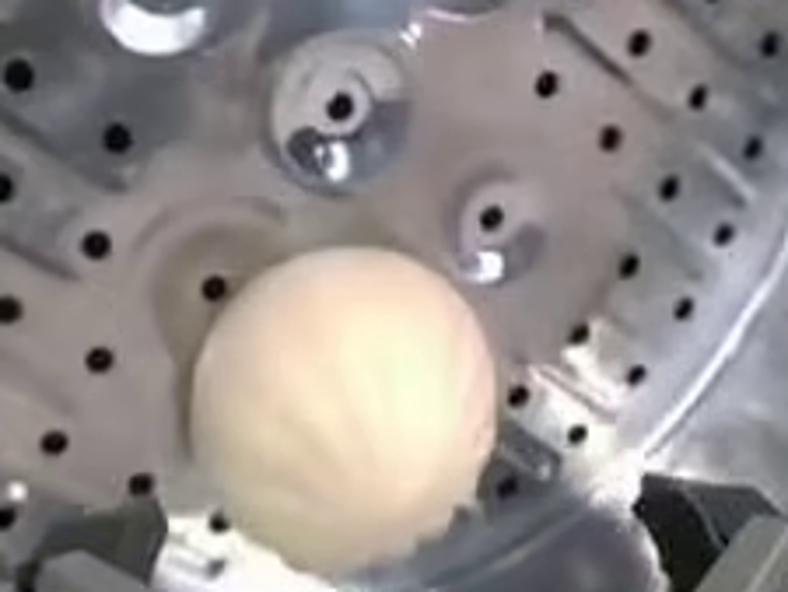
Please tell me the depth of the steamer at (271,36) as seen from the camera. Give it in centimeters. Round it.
It's roughly 25 centimeters from the lens.
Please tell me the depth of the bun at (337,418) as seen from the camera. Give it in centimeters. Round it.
It's roughly 23 centimeters from the lens.
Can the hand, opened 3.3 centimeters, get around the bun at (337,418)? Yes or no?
No
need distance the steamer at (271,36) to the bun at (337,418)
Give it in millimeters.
Straight line: 82 millimeters.
